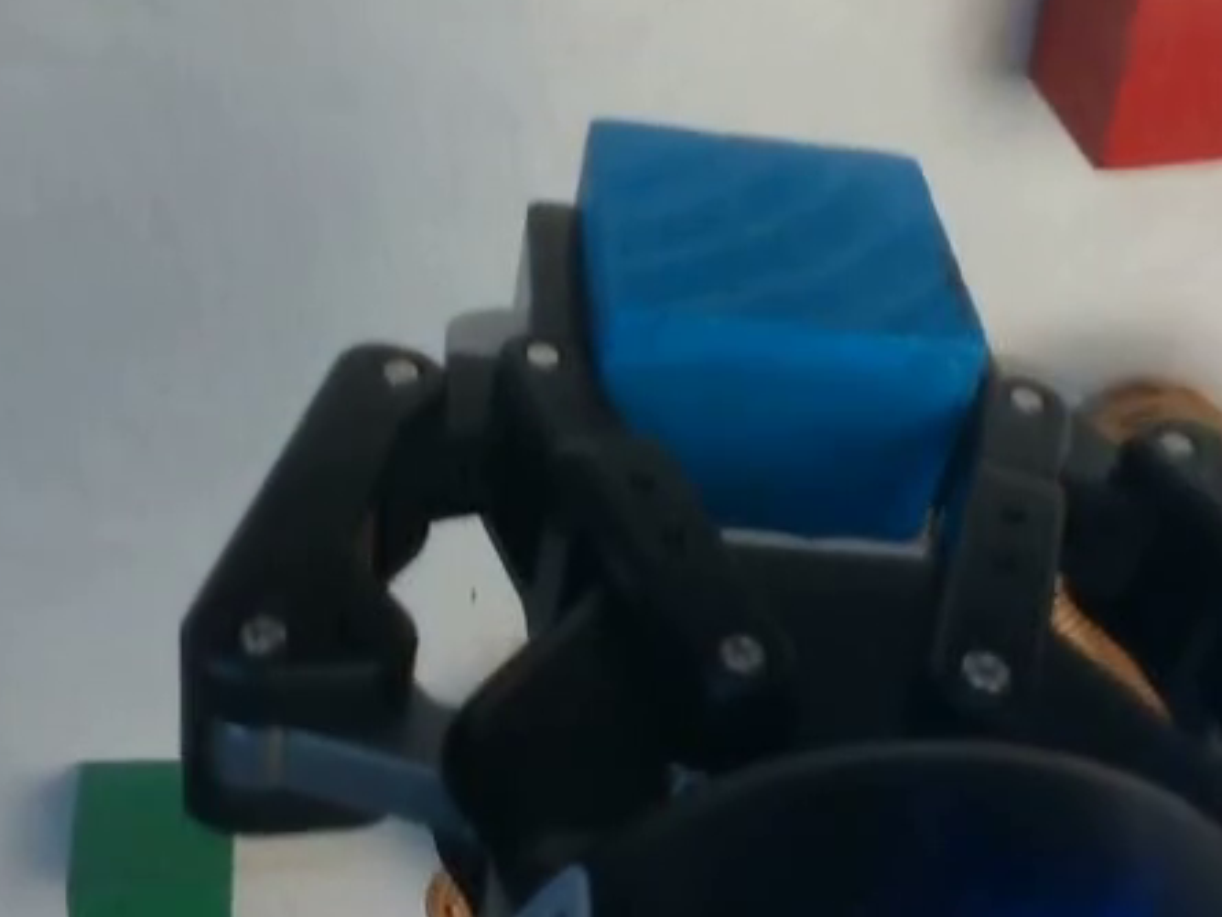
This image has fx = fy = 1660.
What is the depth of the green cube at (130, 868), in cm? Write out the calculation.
Physical size ~ 4.8 cm
Opposite edges: (70, 868), (232, 868)
Apparent size = 232 - 70 = 162 px
Depth = focal length * physical size / apparent size = 1660 * 4.8 / 162 = 49.2 cm
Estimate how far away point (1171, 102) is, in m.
0.358
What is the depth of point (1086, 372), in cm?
46.9
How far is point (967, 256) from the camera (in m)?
0.439
